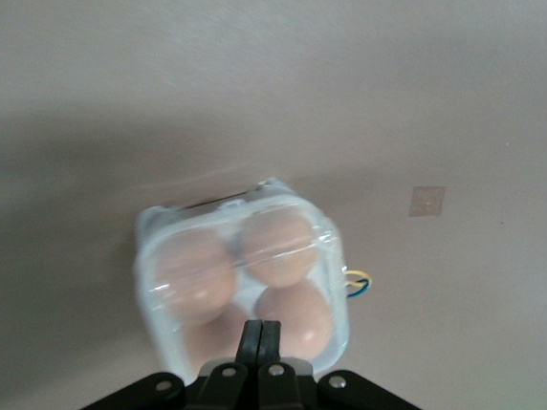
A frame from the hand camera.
Estimate how far the brown table at [360, 83] lies from the box at [241, 279] in the physical scene.
Answer: Around 14 cm.
Am I right that the box at [241, 279] is closer to the camera than pixel [254, 341], or not? Yes or no?
Answer: no
Tell me how far into the scene the brown table at [360, 83] sits, measured from the camera.
Answer: Around 23 cm.
Any idea how far pixel [205, 288] is from pixel [246, 368]?
Answer: approx 6 cm
Seen from the camera, which is farther off, pixel [246, 368] or pixel [205, 288]?
Answer: It would be pixel [205, 288].
Can you tell how far pixel [38, 341] is from the camera?
Answer: It's 22 cm away.
Depth of pixel [380, 201] from the viewer?
Answer: Close to 26 cm.
Could you estimate how far pixel [414, 270] is from the camera?
Answer: It's roughly 29 cm from the lens.
